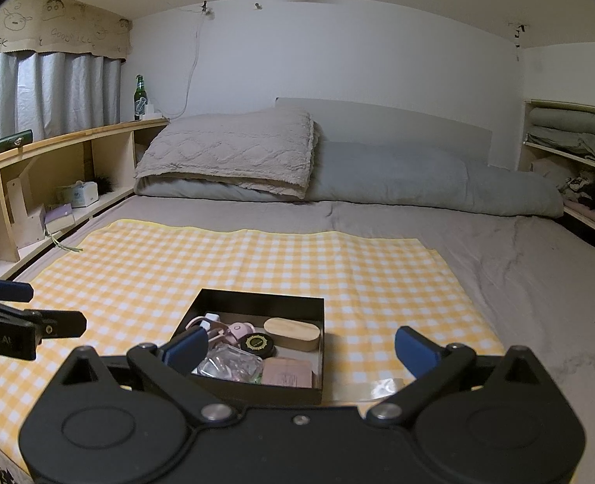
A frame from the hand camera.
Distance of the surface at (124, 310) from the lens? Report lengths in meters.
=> 0.475 m
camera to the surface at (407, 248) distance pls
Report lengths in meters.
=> 0.762 m
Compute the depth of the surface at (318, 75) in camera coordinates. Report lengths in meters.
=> 1.230 m
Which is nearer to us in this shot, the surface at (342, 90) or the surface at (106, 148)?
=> The surface at (106, 148)
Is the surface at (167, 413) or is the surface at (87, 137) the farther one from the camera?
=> The surface at (87, 137)
